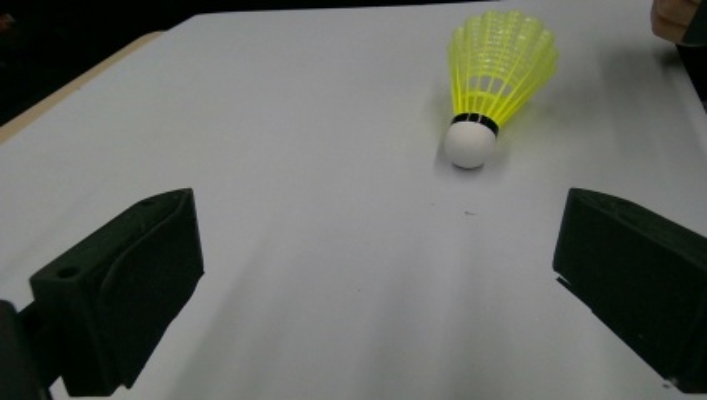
Find the depth of pixel (x=431, y=335). Use m.

0.146 m

quick q: pixel (x=397, y=244) farther from cam than pixel (x=170, y=195)? (yes/no)

yes

How far does the camera sit from pixel (x=159, y=110), in m?

0.306 m

Can you tell how far pixel (x=402, y=295) is from the camera, in m?

0.160 m

